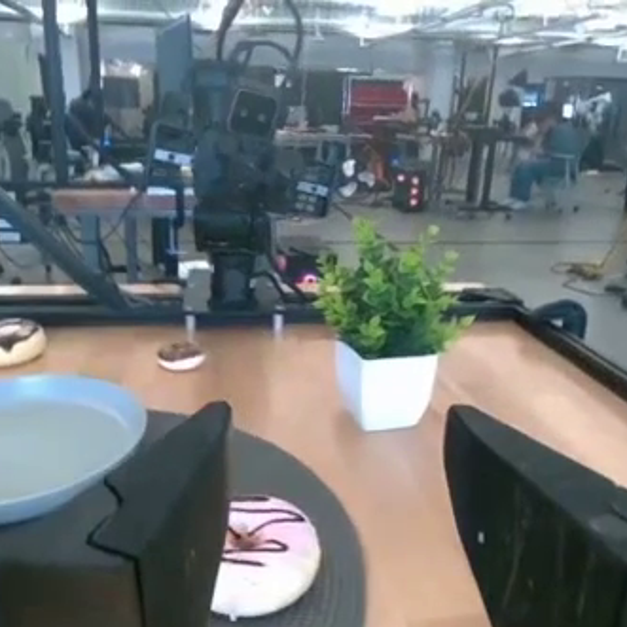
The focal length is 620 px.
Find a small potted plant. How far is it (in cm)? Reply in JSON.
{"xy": [385, 302], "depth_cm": 48.2}
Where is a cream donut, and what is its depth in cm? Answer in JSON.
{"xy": [271, 548], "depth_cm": 32.4}
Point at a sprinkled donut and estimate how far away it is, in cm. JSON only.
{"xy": [6, 341], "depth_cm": 62.1}
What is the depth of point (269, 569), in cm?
31.1
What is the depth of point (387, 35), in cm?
364.4
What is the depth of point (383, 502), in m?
0.415
